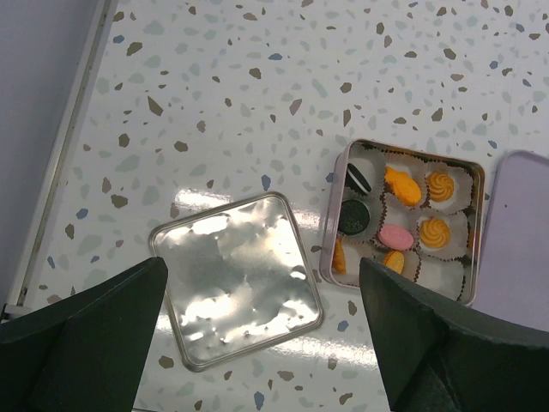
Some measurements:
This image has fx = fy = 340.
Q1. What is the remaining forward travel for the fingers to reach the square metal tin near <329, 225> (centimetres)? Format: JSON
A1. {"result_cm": 18.6}

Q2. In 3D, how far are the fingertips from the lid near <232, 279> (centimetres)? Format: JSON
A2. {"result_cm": 29.1}

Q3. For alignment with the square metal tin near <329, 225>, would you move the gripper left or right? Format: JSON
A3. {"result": "right"}

